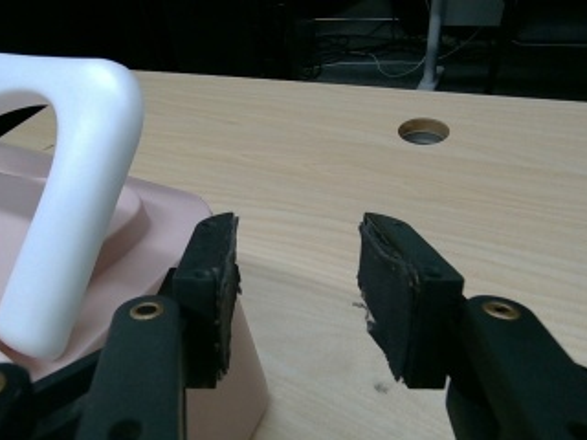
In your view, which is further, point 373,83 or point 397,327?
point 373,83

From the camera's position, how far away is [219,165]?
16.42 inches

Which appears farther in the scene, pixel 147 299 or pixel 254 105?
pixel 254 105

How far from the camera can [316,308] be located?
0.926 feet

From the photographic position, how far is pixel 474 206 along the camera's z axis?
335 millimetres

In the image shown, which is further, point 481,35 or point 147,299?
point 481,35

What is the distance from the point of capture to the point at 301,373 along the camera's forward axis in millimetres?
251

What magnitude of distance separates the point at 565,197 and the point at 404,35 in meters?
1.875

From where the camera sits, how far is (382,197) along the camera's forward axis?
0.355m

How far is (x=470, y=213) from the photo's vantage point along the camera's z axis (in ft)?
1.083

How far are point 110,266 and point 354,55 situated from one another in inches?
79.08

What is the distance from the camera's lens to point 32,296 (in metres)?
0.087

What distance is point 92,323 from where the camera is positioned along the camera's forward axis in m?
0.102

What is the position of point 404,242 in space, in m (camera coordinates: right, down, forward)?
(0.024, 0.005, 0.088)

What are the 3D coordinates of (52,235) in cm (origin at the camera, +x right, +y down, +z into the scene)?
(-6.6, 0.4, 10.4)

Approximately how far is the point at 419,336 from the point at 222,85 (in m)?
0.540

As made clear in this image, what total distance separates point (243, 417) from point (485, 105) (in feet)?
1.296

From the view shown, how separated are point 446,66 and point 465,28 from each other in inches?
6.10

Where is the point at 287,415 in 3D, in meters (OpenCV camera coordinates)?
(-0.004, 0.115, 0.234)

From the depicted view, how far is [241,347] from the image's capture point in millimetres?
193

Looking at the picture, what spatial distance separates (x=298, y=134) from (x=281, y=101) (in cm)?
8.3

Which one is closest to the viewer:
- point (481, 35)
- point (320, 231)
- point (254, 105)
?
point (320, 231)

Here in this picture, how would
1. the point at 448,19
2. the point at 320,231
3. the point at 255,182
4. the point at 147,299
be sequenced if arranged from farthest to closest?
the point at 448,19
the point at 255,182
the point at 320,231
the point at 147,299
